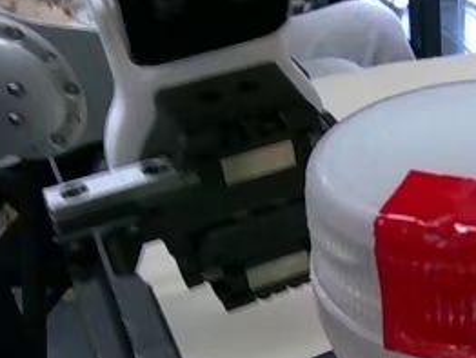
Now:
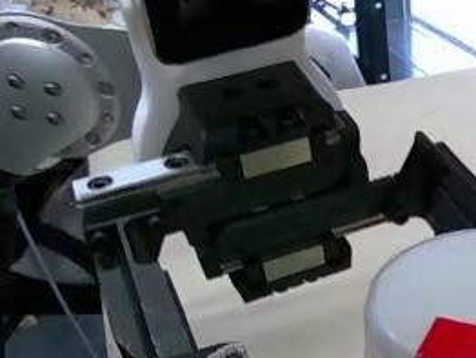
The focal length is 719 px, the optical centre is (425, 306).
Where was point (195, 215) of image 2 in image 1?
moved
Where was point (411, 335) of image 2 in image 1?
moved
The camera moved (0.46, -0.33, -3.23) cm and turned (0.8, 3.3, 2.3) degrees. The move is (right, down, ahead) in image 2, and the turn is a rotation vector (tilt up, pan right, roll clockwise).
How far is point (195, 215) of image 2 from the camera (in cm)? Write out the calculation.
In image 1: it moved, so can't triangulate
Estimated depth ≈ 19.1 cm
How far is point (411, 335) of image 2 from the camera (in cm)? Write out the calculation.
In image 1: it moved, so can't triangulate
Estimated depth ≈ 9.5 cm
